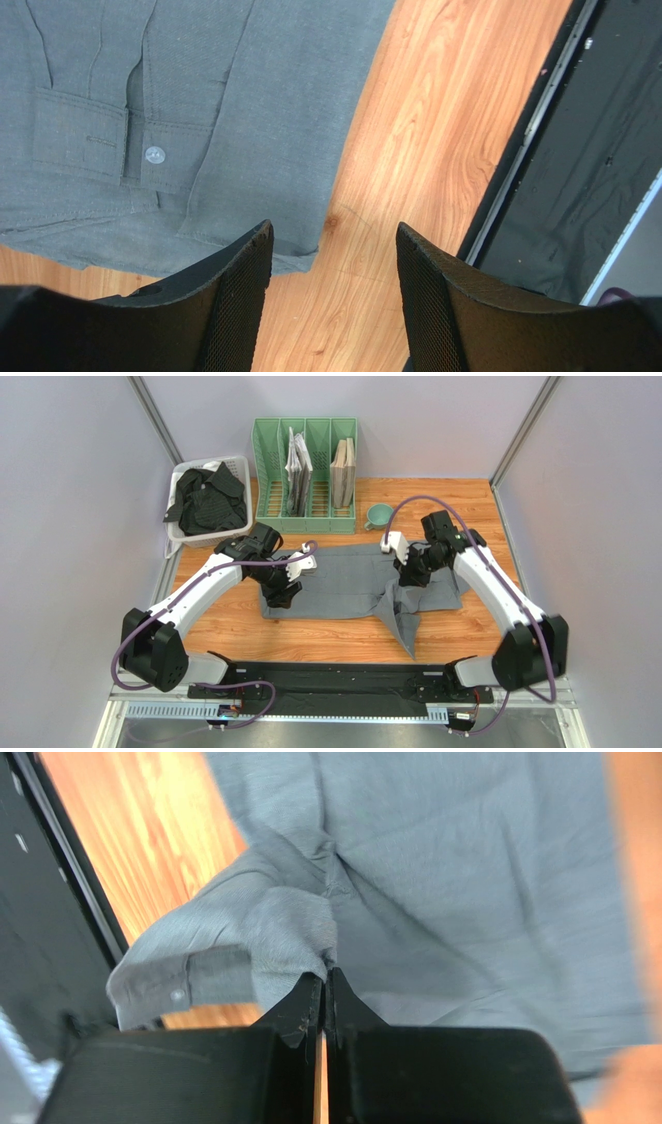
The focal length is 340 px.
the buttoned cuff at [82, 135] horizontal side vs hand = left
the buttoned cuff at [82, 135] depth along approach from fingertips (centimeters) = 8.2
